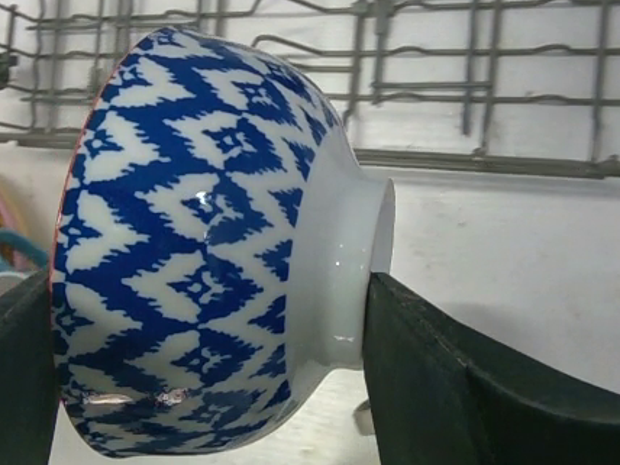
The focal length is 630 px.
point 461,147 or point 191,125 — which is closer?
point 191,125

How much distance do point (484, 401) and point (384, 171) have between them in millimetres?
340

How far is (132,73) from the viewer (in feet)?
0.395

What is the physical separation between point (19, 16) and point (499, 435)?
500 millimetres

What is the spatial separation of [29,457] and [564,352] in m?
0.341

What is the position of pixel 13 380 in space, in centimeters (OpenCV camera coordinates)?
(-4.8, 2.4, 9.9)

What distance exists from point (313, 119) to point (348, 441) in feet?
1.073

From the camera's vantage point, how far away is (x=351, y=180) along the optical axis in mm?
142

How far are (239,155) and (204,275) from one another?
2.3 centimetres

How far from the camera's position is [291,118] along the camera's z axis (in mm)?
129

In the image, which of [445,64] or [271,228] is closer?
[271,228]

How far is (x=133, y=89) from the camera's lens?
118 mm

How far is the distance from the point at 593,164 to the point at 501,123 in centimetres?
5.9

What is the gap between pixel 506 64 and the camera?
1.283 ft

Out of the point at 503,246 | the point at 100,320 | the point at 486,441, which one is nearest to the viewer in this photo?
the point at 486,441

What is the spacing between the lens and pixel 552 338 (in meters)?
0.388

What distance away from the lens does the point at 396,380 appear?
0.385 feet

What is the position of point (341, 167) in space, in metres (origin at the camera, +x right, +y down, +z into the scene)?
(0.006, -0.014, 0.139)

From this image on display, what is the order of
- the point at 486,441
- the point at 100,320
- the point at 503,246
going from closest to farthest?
the point at 486,441 → the point at 100,320 → the point at 503,246

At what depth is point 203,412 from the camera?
123 mm

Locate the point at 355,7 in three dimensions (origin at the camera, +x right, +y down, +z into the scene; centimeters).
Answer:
(2.9, -14.6, 40.8)

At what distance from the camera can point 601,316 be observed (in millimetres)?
381

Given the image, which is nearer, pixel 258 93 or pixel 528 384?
pixel 528 384
